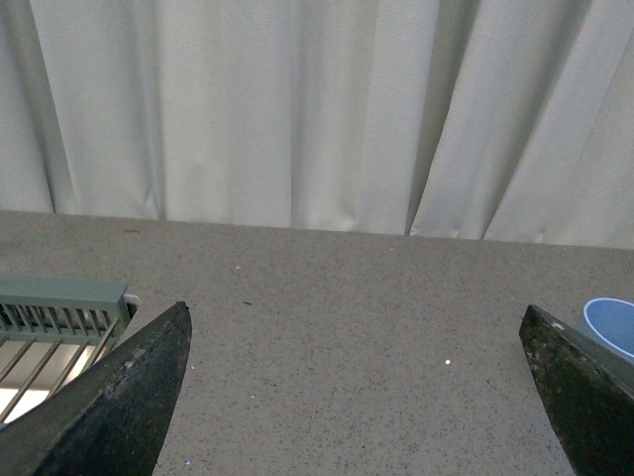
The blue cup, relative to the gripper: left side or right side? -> Right.
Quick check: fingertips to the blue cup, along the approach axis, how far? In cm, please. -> 21.8 centimetres.
